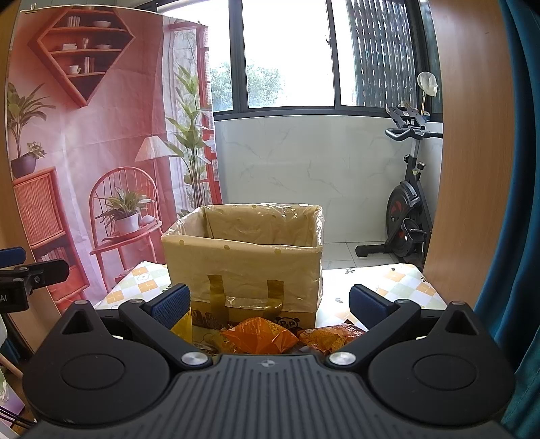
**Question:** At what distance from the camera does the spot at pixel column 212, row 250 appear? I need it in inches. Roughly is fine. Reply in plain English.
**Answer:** Roughly 17 in from the viewpoint.

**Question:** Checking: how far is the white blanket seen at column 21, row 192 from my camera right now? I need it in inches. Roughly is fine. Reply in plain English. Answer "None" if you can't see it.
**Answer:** None

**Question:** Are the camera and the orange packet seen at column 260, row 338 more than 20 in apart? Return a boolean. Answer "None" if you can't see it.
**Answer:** False

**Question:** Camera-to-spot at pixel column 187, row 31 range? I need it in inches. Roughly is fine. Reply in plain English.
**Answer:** Approximately 46 in.

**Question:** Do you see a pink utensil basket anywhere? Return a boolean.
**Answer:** False

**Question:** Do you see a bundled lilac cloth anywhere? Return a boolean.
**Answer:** False

